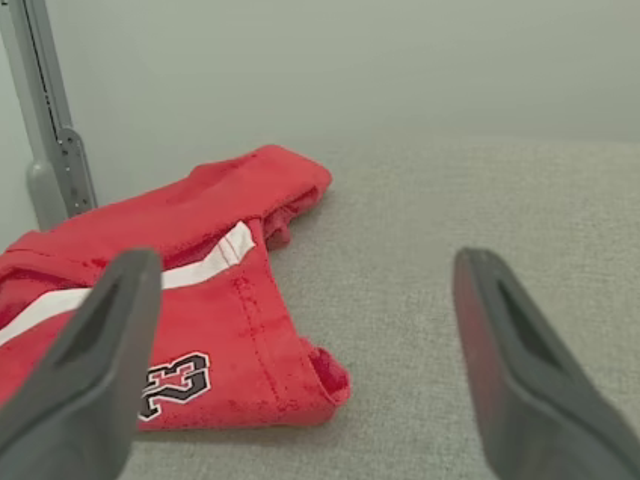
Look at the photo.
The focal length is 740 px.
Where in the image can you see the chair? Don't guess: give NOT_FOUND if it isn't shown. NOT_FOUND
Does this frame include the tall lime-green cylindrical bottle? No
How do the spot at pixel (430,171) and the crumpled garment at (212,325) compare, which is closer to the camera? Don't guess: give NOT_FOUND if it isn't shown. From the camera's viewpoint, the closer of the spot at pixel (430,171) and the crumpled garment at (212,325) is the crumpled garment at (212,325).
